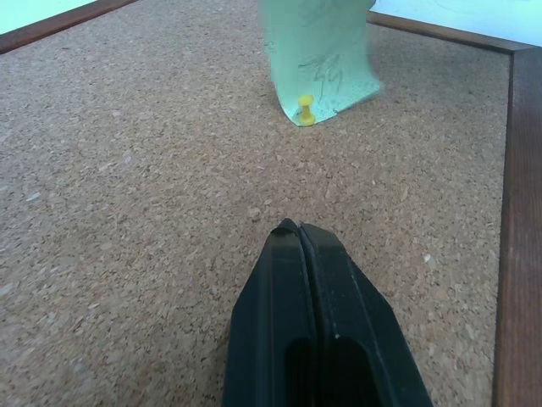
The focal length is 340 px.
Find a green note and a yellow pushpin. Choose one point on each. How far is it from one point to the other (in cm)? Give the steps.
Green note: pixel (326, 50), depth ≈ 13.9 cm
Yellow pushpin: pixel (307, 119), depth ≈ 14.9 cm
Difference in the image plane ≈ 2.7 cm
Depth difference = 14.9 - 13.9 = 1.0 cm
Total distance = √(difference in the image plane² + depth difference²) = √(2.7² + 1.0²) = 2.9 cm
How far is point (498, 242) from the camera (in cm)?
11.0
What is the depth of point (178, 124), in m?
0.15
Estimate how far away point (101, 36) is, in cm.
20.2
